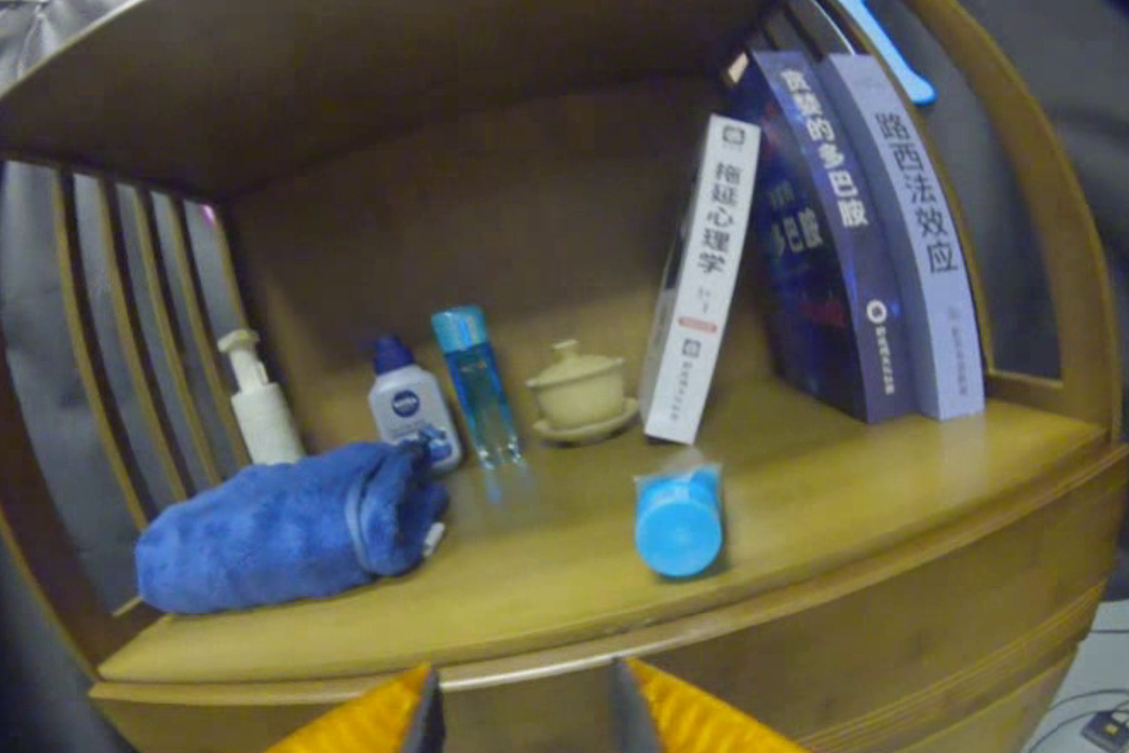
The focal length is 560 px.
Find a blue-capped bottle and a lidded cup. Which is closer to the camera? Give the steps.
Blue-capped bottle: at (680, 518), depth ≈ 18.6 cm
Lidded cup: at (581, 389), depth ≈ 40.7 cm
Compare the depths: 18.6 < 40.7
Closer: blue-capped bottle
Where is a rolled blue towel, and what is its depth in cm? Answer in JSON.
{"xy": [283, 527], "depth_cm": 24.6}
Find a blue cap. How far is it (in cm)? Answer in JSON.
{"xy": [394, 353], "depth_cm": 43.9}
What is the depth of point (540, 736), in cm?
17.9
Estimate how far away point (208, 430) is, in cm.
39.0
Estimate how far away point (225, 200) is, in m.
0.458
